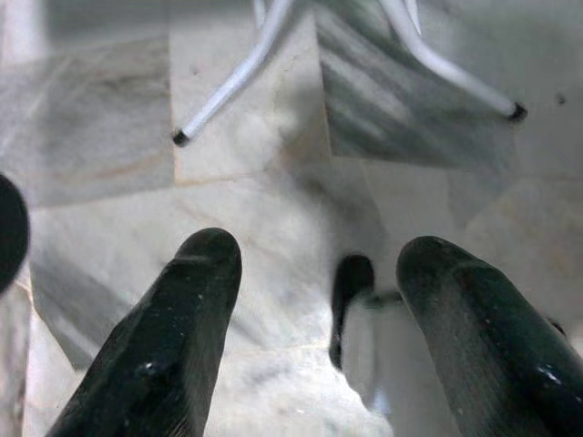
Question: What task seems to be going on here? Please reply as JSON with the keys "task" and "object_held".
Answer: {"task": "unclear; the open gripper is pointed down at the floor", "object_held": null}

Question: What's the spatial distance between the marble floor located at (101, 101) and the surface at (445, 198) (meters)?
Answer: 0.658 meters.

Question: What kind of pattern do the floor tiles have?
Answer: Marbled grey veining

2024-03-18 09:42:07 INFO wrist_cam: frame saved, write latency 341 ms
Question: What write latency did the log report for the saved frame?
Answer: 341 ms

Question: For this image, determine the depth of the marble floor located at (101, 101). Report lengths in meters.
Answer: 0.706 meters.

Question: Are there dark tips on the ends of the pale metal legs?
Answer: Yes, dark tips

